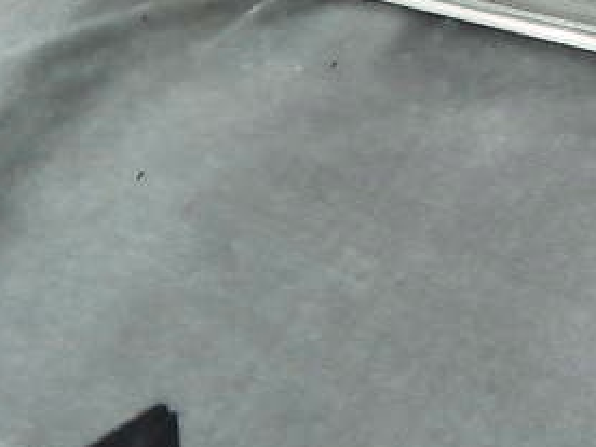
pixel [50, 46]/pixel [366, 279] farther from lens:
Pixel [50, 46]
pixel [581, 173] z distance from camera:
43.2 centimeters
pixel [527, 374] distance from lens:
39.5 centimeters
pixel [381, 437] depth:
41.0 centimeters
pixel [50, 46] to pixel [366, 279] straight line:
30.1 centimeters
